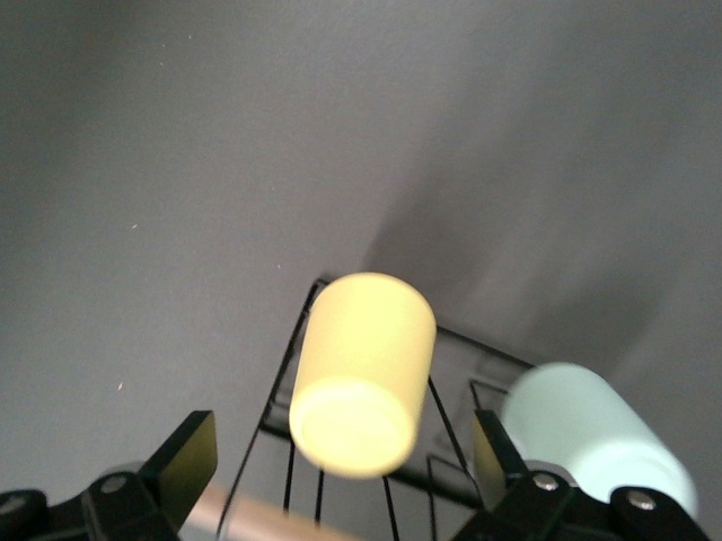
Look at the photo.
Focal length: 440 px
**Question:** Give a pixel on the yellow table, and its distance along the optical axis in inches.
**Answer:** no yellow table in view

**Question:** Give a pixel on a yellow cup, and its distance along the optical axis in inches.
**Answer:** (367, 361), 7.7 inches

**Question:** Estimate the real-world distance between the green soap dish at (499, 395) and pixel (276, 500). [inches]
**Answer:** green soap dish not found

